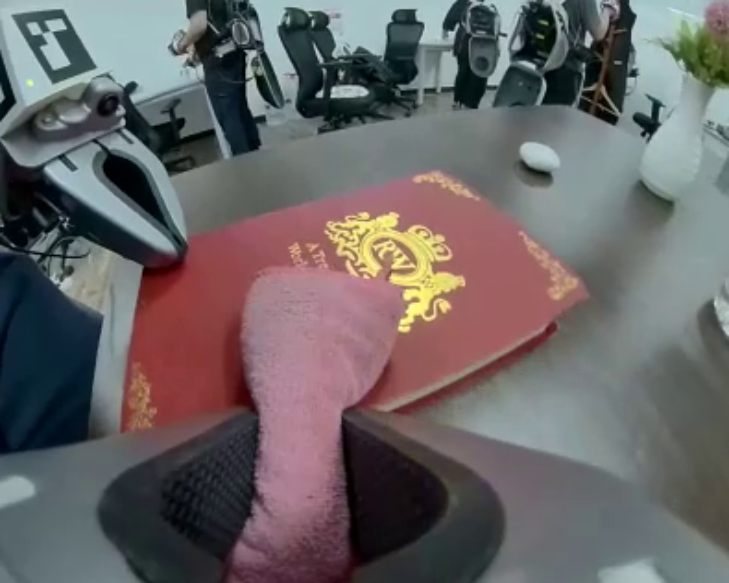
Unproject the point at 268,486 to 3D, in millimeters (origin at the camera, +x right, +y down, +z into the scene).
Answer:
(-32, 73, 88)

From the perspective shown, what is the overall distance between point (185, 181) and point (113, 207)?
11.67 inches

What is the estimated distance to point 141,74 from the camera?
168.8 cm

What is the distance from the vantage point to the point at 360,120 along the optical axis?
91.07 inches

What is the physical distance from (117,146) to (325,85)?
205.6 centimetres

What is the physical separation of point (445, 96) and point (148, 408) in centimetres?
439.5

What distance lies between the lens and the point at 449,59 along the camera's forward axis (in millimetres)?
3120

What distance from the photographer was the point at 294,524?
0.273 ft

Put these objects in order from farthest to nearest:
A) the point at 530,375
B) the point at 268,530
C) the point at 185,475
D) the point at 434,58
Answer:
the point at 434,58, the point at 530,375, the point at 268,530, the point at 185,475

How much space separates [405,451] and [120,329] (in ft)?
0.813

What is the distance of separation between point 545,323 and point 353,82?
2550 millimetres

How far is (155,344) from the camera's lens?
12.7 centimetres

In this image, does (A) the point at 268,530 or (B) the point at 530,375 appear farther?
(B) the point at 530,375

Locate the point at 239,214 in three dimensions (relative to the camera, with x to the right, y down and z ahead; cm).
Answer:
(-14.2, -8.8, 28.9)

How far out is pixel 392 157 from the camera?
38.4 centimetres

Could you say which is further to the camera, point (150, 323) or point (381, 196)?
point (381, 196)

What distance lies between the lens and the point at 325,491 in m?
0.089

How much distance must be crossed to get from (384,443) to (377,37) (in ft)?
12.434

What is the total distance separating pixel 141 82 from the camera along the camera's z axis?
1.731 m

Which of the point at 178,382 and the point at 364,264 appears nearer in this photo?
the point at 178,382

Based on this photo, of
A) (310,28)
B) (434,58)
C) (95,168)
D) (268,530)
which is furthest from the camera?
(434,58)

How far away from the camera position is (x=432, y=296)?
15.9 cm

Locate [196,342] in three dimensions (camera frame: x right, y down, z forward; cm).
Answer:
(-8.9, 2.9, 13.1)
